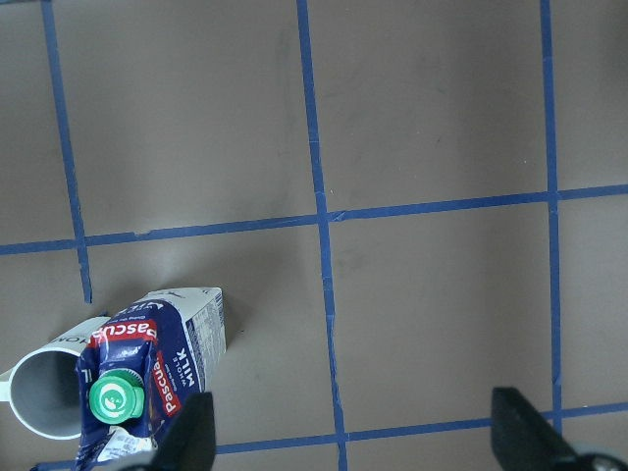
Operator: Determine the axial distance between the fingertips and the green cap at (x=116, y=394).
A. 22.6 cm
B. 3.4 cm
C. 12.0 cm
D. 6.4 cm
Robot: C.
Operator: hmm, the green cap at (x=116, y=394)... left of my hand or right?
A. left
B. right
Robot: A.
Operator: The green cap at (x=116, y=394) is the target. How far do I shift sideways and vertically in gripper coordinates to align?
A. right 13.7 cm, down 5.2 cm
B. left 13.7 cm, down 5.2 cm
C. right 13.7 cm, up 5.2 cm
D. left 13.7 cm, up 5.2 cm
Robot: B.
